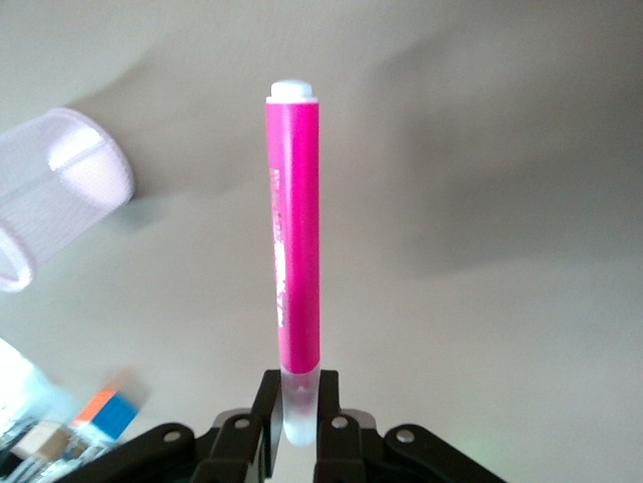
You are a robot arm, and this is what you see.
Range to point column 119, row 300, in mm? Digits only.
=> 429
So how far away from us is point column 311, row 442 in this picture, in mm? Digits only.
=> 155
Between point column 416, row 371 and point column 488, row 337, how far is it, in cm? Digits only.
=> 7.5
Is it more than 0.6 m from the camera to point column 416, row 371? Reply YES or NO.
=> NO
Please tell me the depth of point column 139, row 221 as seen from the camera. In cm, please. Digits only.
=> 32.4
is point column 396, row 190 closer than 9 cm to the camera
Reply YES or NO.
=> NO
